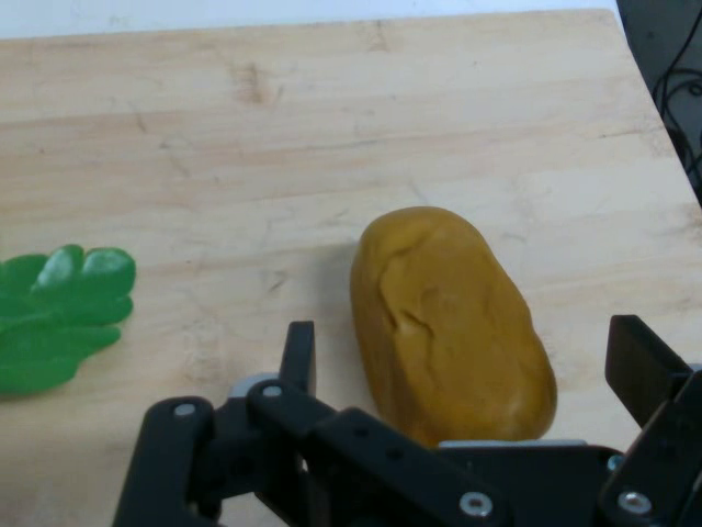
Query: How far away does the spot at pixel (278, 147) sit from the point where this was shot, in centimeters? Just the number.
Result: 27.6
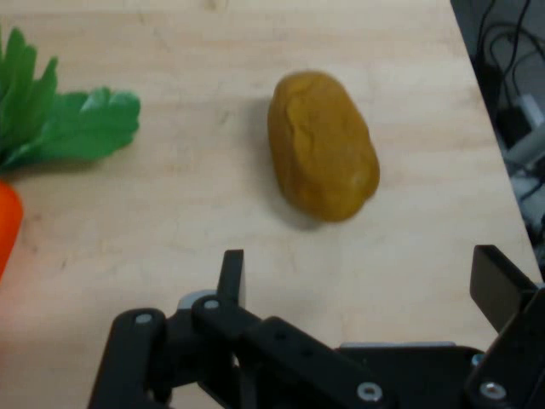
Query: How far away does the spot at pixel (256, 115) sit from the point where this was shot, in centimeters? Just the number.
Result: 33.4
